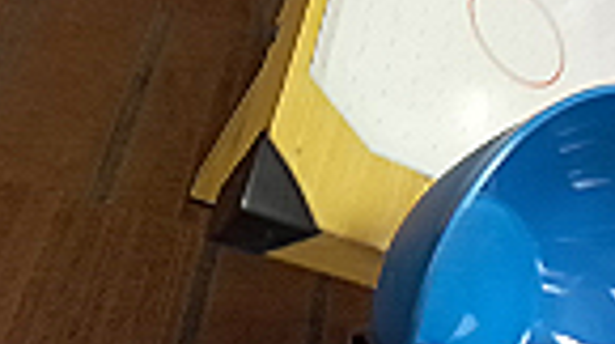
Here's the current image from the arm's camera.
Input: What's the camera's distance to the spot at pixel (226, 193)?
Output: 0.265 m
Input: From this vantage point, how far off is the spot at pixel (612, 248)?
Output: 0.188 m
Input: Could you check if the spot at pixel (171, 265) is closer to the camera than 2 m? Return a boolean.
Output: true
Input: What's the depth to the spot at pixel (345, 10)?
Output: 0.307 m
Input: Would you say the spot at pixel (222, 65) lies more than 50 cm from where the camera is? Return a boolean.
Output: true
